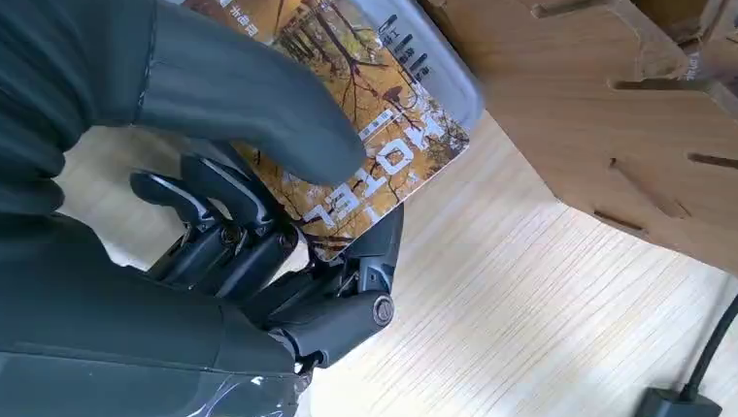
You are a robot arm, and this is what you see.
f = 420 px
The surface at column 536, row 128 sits 8.2 in from the camera.
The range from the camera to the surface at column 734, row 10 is 4.0 in.
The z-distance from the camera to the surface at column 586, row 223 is 11.2 in.
